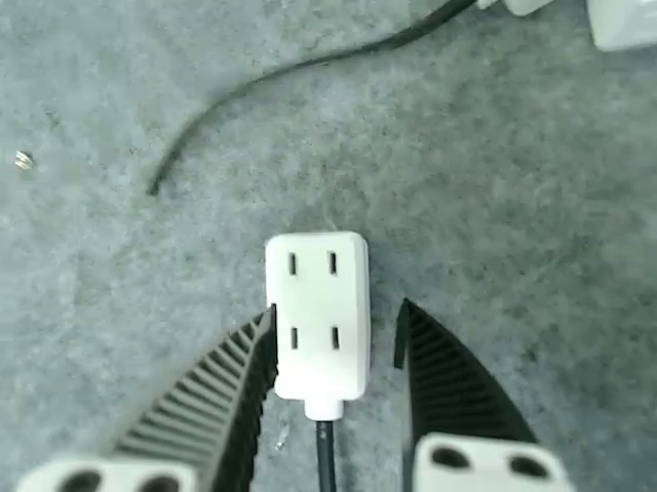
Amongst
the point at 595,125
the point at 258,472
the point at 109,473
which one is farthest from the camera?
the point at 258,472

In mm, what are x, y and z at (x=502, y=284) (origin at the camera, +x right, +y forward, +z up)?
(55, 146, -12)

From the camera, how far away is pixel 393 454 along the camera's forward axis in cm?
15.2

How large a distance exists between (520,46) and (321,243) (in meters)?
0.088

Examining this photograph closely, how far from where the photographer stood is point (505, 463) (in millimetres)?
73

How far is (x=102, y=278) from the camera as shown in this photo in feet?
0.574

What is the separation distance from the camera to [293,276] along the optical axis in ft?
0.449

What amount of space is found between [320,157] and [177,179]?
0.054 meters

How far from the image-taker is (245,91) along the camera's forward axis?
0.164 meters

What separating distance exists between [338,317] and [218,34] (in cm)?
11.1

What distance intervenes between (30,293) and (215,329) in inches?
3.07

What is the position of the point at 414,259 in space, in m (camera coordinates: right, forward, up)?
(0.028, 0.151, -0.004)

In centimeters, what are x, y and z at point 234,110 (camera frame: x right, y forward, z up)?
(-3.3, 16.5, 4.8)

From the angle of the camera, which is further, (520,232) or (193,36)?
(193,36)

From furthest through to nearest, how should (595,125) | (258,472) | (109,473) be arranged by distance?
(258,472) > (595,125) > (109,473)

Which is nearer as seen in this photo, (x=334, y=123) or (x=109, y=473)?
(x=109, y=473)

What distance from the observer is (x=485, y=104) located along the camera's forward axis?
14.8 centimetres

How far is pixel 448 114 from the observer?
150 millimetres

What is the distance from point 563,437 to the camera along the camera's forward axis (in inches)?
5.57

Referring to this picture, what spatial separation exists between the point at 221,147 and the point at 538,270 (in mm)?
114

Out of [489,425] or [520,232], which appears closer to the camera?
[489,425]

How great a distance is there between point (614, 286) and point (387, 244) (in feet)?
0.225

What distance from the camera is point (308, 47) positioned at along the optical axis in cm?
16.0
